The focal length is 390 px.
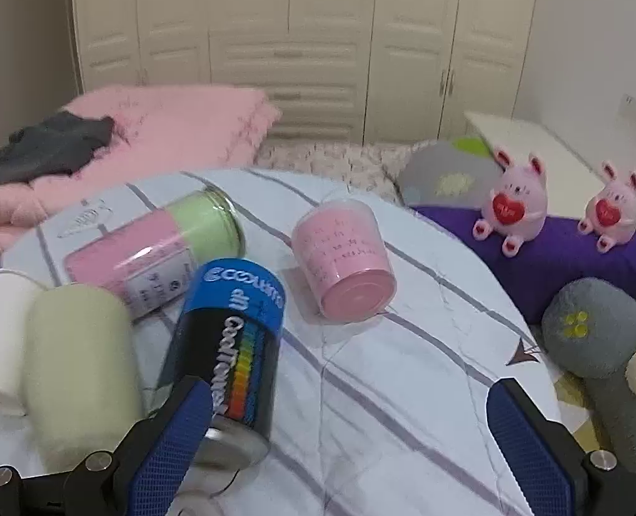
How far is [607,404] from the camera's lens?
466mm

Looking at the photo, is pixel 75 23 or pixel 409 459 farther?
pixel 75 23

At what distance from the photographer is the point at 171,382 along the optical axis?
164 millimetres

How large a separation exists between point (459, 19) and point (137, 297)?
6.100ft

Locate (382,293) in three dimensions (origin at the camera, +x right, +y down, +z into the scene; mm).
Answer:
(42, 23, 250)

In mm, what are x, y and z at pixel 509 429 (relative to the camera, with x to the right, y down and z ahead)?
(50, 45, 85)

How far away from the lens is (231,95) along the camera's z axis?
4.215 feet

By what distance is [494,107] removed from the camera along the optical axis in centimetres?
173.4

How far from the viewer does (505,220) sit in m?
0.550

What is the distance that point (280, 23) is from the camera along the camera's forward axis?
5.083 feet

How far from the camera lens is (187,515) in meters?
0.159

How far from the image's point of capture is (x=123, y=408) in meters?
0.160

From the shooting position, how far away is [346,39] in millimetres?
1588

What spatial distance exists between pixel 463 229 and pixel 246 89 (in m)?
1.096

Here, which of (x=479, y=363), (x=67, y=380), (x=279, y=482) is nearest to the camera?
(x=67, y=380)

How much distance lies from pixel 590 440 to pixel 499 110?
5.710 feet

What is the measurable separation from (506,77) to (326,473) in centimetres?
200.5

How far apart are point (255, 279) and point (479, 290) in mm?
180

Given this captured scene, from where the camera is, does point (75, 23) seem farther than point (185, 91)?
Yes

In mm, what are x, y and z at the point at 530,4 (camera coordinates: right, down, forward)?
(992, -1262, 1359)

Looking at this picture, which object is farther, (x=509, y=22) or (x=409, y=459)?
(x=509, y=22)

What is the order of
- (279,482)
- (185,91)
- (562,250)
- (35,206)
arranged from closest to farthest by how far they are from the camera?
(279,482) < (562,250) < (35,206) < (185,91)

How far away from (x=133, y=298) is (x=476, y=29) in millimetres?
1893
